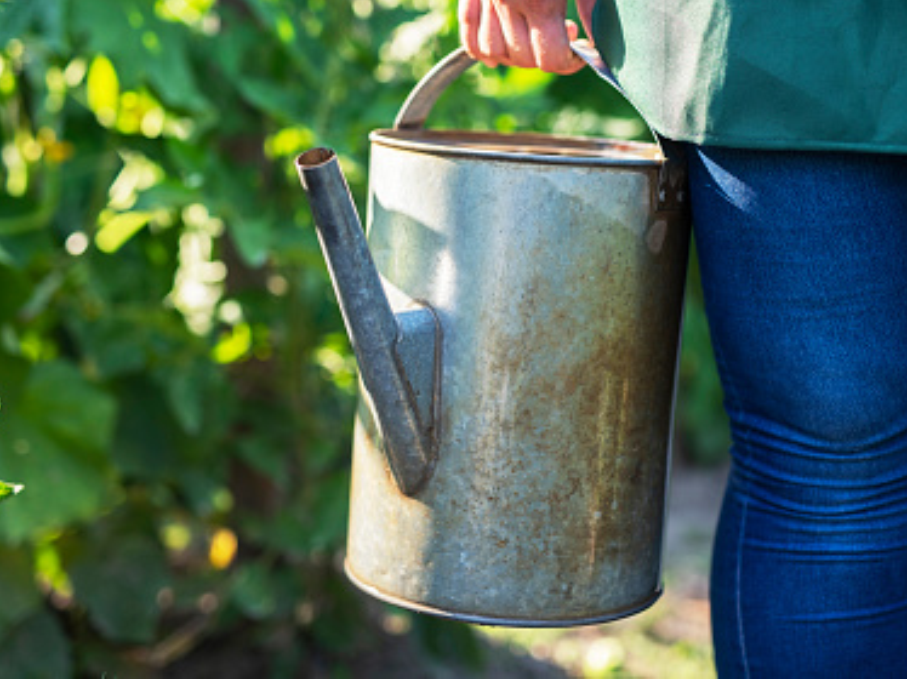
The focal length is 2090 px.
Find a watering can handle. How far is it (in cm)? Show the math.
Location: (459, 66)
Opposite edges: (398, 110), (597, 54)
Size in the image = sqrt((597 - 398)**2 + (110 - 54)**2) = 207 px
Real size ~ 14.8 cm
Distance from the camera = focal length * real size / size in the image = 2090 * 14.8 / 207 = 149.4 cm
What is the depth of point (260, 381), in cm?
194.3
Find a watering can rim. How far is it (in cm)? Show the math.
Location: (522, 146)
Opposite edges: (369, 137), (663, 156)
Size in the image = sqrt((663 - 369)**2 + (156 - 137)**2) = 295 px
Real size ~ 21.8 cm
Distance from the camera = focal length * real size / size in the image = 2090 * 21.8 / 295 = 154.4 cm
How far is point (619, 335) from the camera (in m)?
1.349
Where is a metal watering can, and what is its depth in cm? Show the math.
Location: (510, 362)
Opposite edges: (461, 52), (525, 624)
Size in the image = sqrt((525 - 461)**2 + (624 - 52)**2) = 576 px
Real size ~ 37.2 cm
Distance from the camera = focal length * real size / size in the image = 2090 * 37.2 / 576 = 135.0 cm
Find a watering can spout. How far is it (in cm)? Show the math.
Location: (379, 328)
Opposite edges: (316, 149), (428, 478)
Size in the image = sqrt((428 - 316)**2 + (478 - 149)**2) = 348 px
Real size ~ 22.1 cm
Distance from the camera = focal length * real size / size in the image = 2090 * 22.1 / 348 = 132.7 cm
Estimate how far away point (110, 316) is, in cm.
179.1
